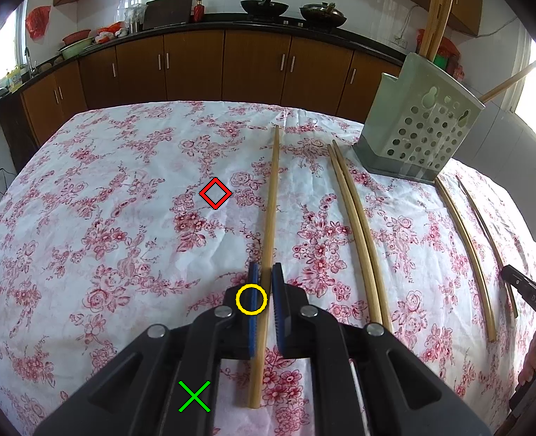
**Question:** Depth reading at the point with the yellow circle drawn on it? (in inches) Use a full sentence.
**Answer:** The point with the yellow circle drawn on it lies at roughly 3.4 in from the camera.

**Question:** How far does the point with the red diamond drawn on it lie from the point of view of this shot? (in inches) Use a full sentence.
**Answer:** The distance between the camera and the point with the red diamond drawn on it comes out to 6.7 in.

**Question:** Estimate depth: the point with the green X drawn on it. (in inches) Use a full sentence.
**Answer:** Along the camera's viewing axis, the point with the green X drawn on it is 1.5 in out.

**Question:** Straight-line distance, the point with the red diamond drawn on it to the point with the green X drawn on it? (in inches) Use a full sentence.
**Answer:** The Euclidean distance from the point with the red diamond drawn on it to the point with the green X drawn on it measures 5.8 in.

